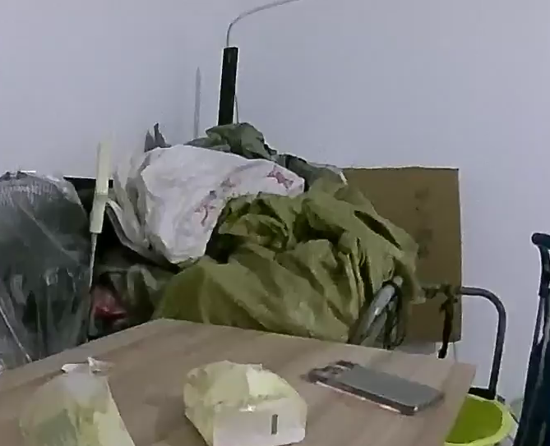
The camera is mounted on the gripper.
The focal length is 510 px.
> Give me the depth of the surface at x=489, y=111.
2110 millimeters
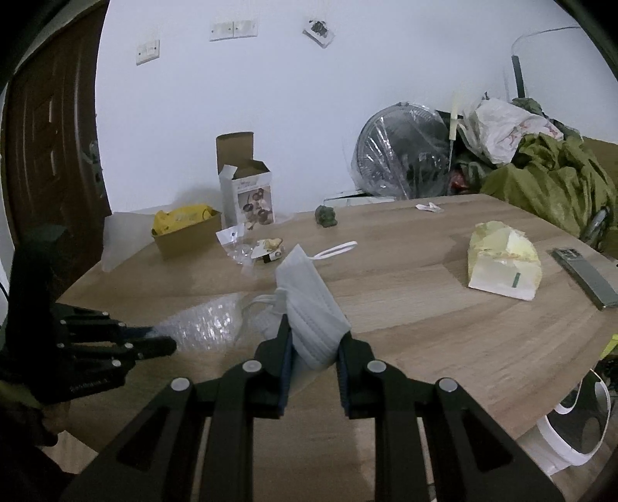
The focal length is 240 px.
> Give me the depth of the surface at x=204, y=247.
442 millimeters
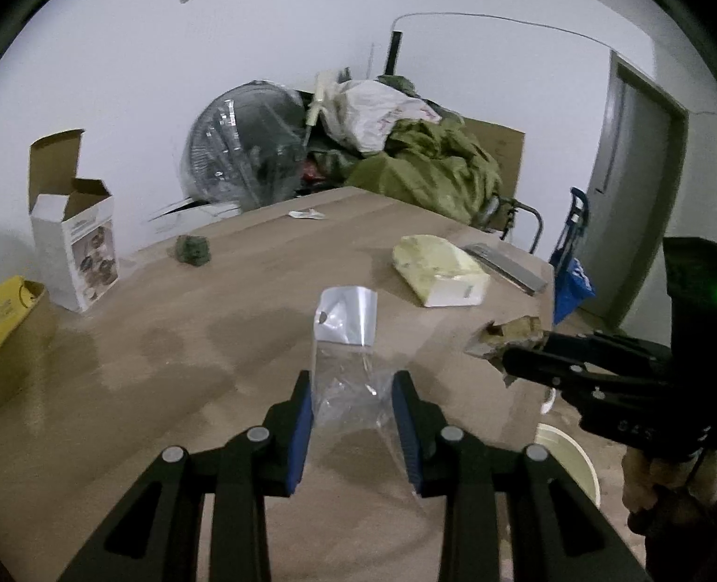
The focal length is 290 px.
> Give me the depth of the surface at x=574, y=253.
1049 millimeters
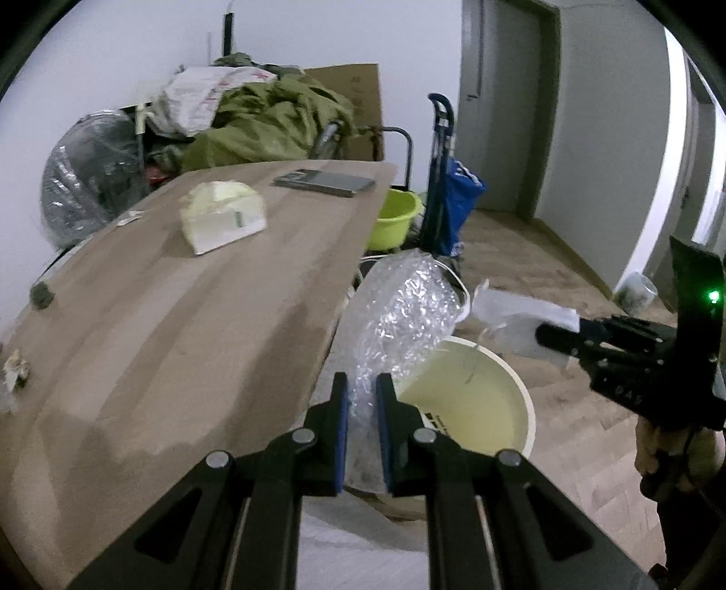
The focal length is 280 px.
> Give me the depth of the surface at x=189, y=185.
525 millimeters
